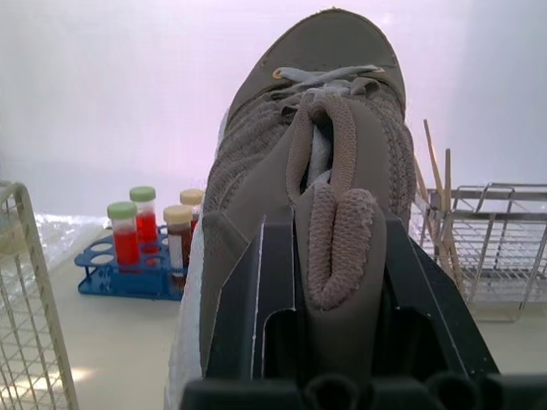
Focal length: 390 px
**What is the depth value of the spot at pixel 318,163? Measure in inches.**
4.0 inches

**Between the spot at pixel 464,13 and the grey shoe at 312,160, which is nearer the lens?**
the grey shoe at 312,160

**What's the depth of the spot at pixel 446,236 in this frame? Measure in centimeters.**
42.8 centimeters

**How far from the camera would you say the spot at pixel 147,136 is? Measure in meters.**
0.829 meters

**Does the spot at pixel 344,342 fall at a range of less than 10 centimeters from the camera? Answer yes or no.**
yes

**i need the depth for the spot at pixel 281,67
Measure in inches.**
6.6 inches

